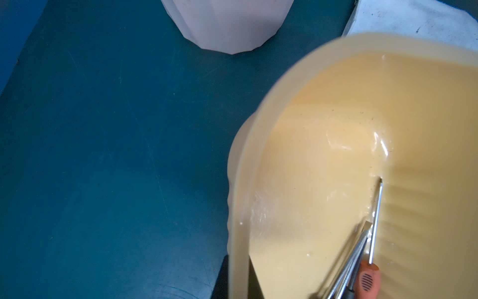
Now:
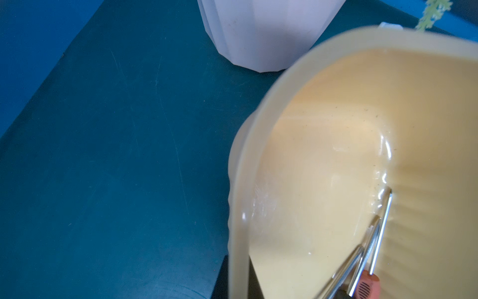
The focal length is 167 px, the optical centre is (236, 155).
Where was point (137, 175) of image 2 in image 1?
[112, 181]
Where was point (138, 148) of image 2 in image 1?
[109, 154]
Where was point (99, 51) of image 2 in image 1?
[55, 52]
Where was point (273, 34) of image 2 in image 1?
[234, 7]
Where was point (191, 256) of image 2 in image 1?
[176, 257]
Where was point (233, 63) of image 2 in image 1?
[201, 47]
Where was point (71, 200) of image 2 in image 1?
[49, 214]
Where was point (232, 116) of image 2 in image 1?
[206, 108]
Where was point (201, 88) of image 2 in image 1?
[169, 81]
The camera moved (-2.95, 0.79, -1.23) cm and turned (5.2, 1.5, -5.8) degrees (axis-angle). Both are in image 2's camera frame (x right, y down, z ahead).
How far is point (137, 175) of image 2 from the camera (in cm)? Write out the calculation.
Match in image 1: (112, 181)
Lens distortion: small
Corrected for the turn = (112, 181) rotated by (-5.2, -1.5, 5.8) degrees = (100, 184)
Parallax in x = 100 - 137 = -37 px
Pixels from centre = 100 - 236 = -136 px
Depth = (focal length * move right - pixels from centre * move ahead) / parallax = (167 * (-2.95) - (-136) * (-1.23)) / (-37) = (-492.65 - 167.28) / (-37) = -659.93 / (-37) = 17.8 cm
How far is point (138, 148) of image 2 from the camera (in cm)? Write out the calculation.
Match in image 1: (109, 154)
Lens distortion: small
Corrected for the turn = (109, 154) rotated by (-5.2, -1.5, 5.8) degrees = (102, 156)
Parallax in x = 102 - 138 = -36 px
Pixels from centre = 102 - 236 = -134 px
Depth = (focal length * move right - pixels from centre * move ahead) / parallax = (167 * (-2.95) - (-134) * (-1.23)) / (-36) = (-492.65 - 164.82) / (-36) = -657.47 / (-36) = 18.3 cm
